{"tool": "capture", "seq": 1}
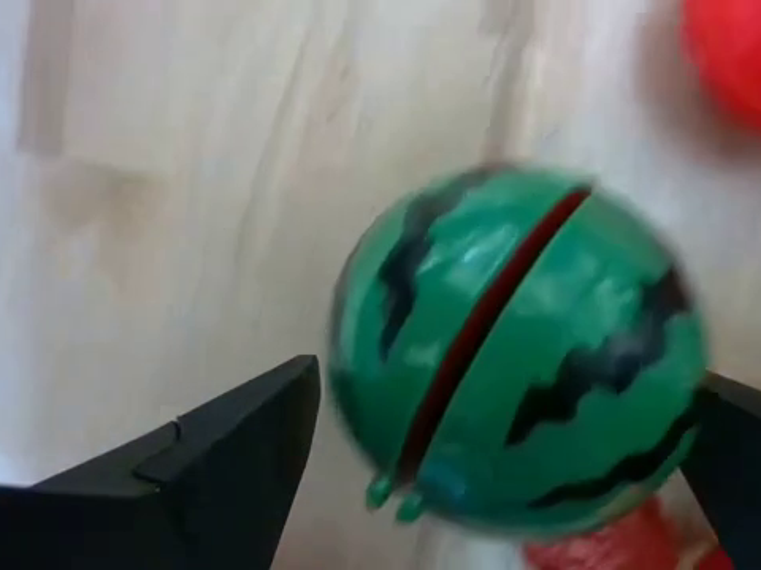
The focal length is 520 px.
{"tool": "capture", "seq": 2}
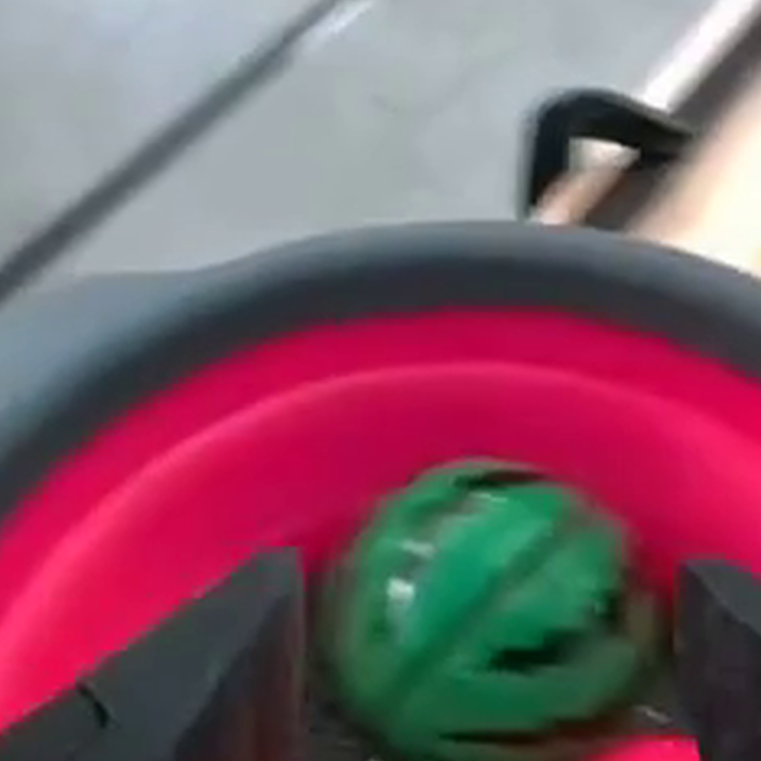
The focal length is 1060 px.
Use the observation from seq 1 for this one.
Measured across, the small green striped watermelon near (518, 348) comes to six centimetres.
